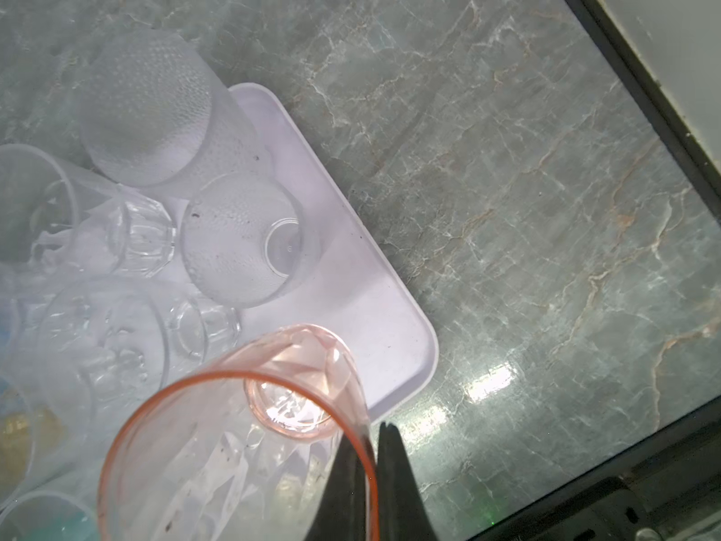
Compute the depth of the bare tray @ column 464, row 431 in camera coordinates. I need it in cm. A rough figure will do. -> I can't spot any bare tray.
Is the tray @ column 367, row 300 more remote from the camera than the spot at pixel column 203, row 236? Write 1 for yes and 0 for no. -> 1
